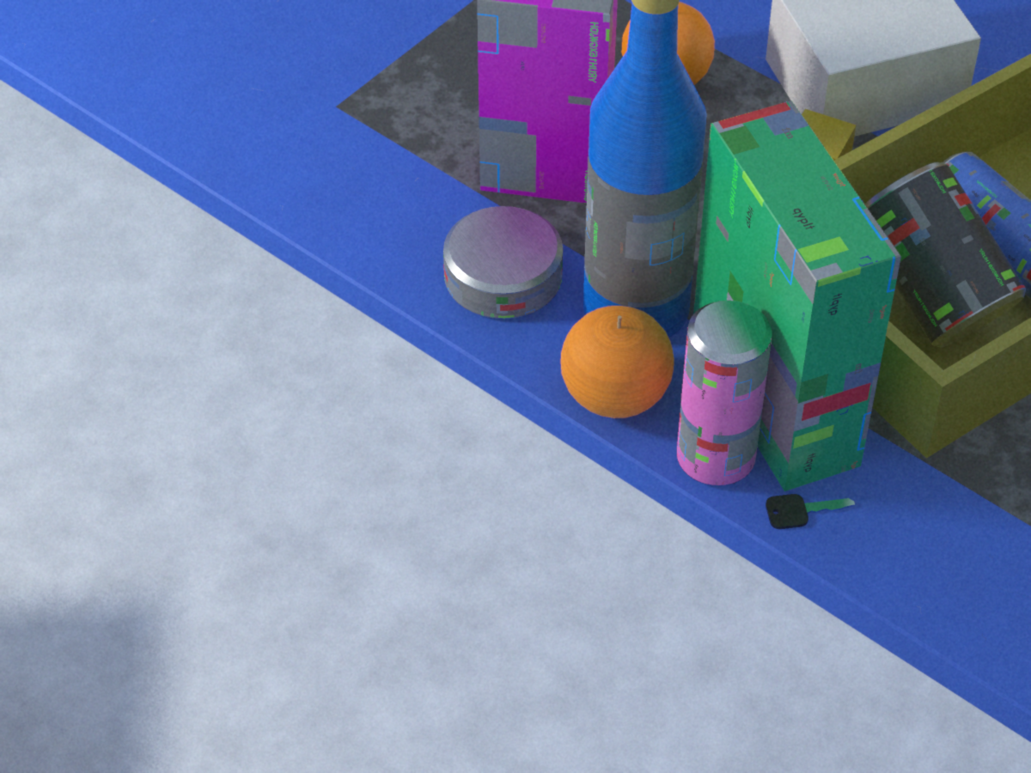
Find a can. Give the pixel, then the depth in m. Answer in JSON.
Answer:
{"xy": [503, 262], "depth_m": 1.601}

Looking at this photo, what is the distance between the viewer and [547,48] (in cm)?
157.6

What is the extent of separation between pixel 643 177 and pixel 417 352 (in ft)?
4.400

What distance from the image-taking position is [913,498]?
1.512 m

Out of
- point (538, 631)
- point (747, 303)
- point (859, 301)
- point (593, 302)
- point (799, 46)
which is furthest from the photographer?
point (538, 631)

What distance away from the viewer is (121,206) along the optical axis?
2.953m

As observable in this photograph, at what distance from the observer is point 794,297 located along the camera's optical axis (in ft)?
4.580

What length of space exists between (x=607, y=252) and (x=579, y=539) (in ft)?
3.630

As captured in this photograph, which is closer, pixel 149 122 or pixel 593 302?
pixel 593 302

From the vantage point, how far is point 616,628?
2.533m

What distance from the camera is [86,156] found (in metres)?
3.012

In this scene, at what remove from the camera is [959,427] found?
1.533 meters

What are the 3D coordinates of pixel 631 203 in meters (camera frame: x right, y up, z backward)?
(0.076, 0.120, -1.490)

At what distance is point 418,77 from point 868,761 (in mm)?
1018

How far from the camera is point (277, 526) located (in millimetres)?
2623

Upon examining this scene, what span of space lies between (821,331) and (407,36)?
551mm

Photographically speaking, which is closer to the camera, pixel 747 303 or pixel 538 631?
pixel 747 303

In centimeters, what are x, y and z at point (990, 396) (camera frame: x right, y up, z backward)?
(32.0, -0.7, -153.1)
